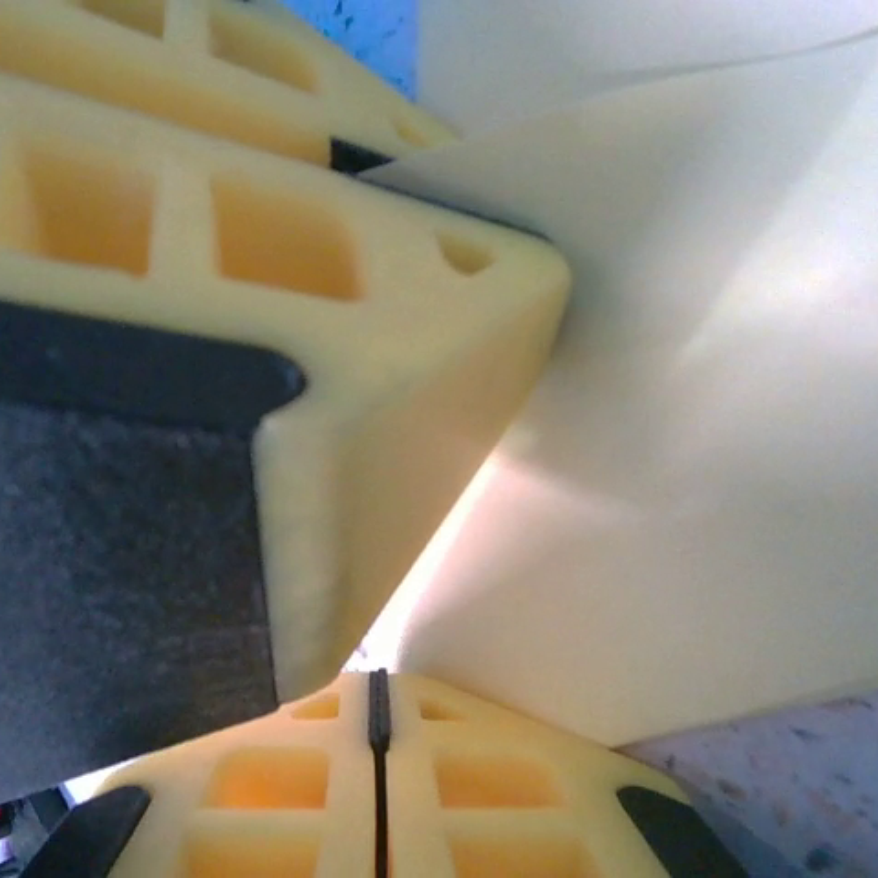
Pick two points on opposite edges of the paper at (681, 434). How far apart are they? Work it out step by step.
Real size ≈ 5.5 cm
Opposite edges: (661, 82), (699, 722)
Apparent size = √((699 - 661)² + (722 - 82)²) = 641 px
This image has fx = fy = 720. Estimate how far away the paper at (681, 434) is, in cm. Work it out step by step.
Distance = focal length · real size / apparent size = 720 · 5.5 / 641 = 6.2 cm
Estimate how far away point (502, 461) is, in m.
0.077
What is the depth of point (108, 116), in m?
0.042
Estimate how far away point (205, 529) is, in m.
0.035
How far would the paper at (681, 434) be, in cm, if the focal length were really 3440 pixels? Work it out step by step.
Distance = focal length · real size / apparent size = 3440 · 5.5 / 641 = 29.5 cm
